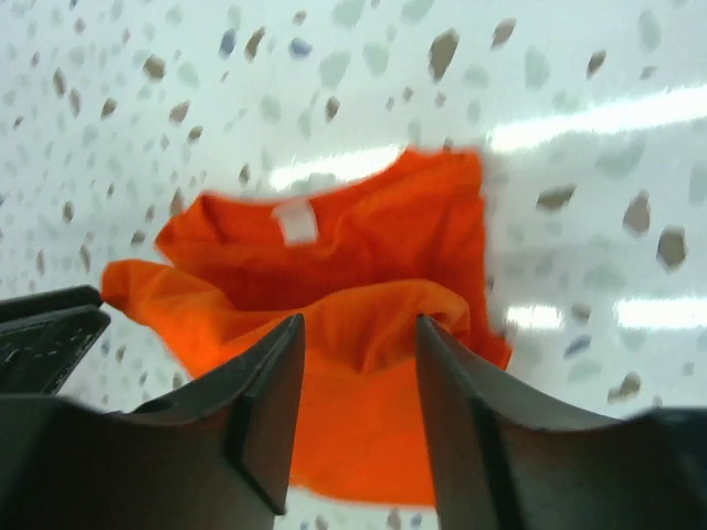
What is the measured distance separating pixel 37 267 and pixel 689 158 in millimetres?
548

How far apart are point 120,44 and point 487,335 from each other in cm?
34.0

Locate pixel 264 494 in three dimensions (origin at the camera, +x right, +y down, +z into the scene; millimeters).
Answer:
(-21, 47, 91)

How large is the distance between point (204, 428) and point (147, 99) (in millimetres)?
343

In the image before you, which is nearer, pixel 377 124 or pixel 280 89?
pixel 377 124

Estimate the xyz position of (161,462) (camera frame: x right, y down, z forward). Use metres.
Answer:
(-0.024, 0.022, 0.051)

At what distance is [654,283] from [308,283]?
198mm

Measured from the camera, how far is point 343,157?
0.903ft

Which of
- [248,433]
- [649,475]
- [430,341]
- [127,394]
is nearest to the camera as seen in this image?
[649,475]

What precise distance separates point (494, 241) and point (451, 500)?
0.593ft

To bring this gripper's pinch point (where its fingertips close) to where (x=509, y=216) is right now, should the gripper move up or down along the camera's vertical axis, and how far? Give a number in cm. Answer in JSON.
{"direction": "up", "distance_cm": 4.9}

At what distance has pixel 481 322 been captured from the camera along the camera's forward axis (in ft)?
0.849

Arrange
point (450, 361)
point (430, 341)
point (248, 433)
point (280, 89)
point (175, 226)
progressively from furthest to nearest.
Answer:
point (175, 226) → point (280, 89) → point (430, 341) → point (450, 361) → point (248, 433)

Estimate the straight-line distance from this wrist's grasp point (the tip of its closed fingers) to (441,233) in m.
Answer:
0.118

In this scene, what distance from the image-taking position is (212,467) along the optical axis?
0.200ft

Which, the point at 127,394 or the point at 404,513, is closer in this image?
the point at 404,513

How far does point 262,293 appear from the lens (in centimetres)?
30.0

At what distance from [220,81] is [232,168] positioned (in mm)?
59

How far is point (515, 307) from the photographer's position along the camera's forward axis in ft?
0.834

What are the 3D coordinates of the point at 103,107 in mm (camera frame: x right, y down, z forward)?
(-211, -134, 350)

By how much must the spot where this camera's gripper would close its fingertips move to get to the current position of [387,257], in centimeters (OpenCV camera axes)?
(1.6, -2.6, 11.5)

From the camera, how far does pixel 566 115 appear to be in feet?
0.721

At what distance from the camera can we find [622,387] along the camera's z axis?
0.789 ft

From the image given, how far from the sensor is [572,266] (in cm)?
23.6

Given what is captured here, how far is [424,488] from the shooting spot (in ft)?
0.936

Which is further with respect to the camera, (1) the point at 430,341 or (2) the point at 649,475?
(1) the point at 430,341

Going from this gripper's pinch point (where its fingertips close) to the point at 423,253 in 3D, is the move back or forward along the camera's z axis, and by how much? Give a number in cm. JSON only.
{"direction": "forward", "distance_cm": 10.6}
